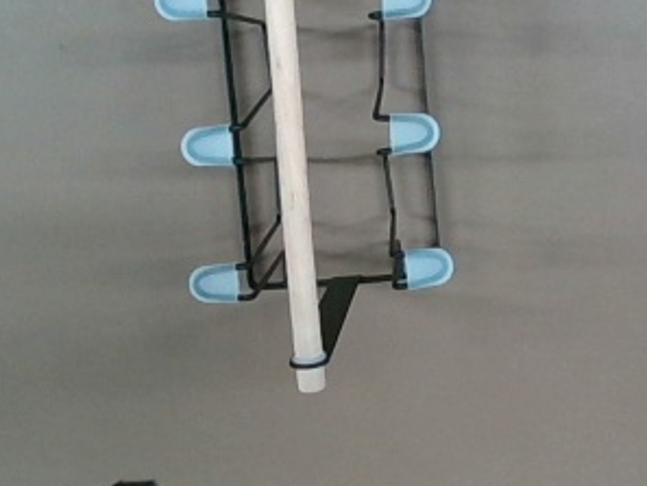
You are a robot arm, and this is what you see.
Along the camera's viewing axis, the whole holder at (290, 158) is 40 cm out.
Measured from the camera, the closer of pixel (192, 474) and pixel (521, 144) is pixel (521, 144).
In camera coordinates, pixel (175, 277) has a depth of 61 cm.
Seen from the camera, pixel (356, 323) lies at a depth of 60 cm.
Pixel (380, 253) appears at a camera distance of 59 cm.
From where the picture was taken, pixel (205, 458) is about 64 cm away.
